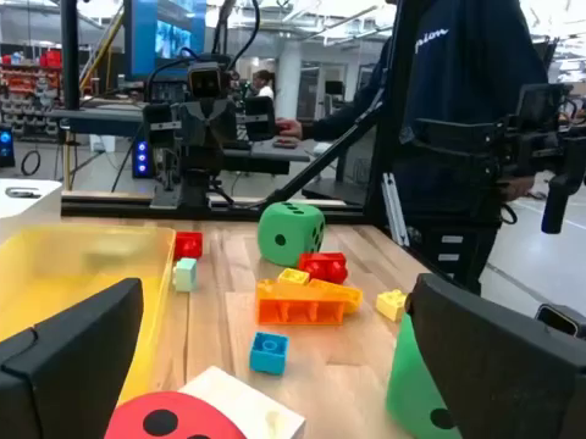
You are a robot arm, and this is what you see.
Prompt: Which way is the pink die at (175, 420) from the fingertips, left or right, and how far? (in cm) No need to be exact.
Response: 4 centimetres to the left

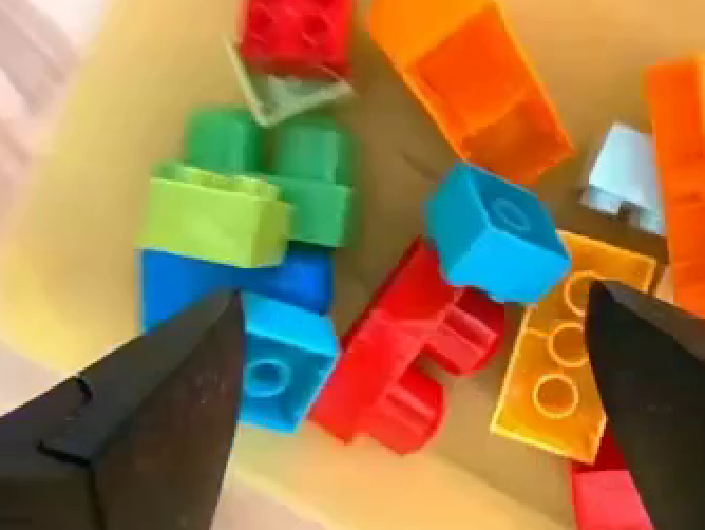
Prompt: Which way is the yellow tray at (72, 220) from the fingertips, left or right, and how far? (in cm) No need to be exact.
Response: 12 centimetres to the left

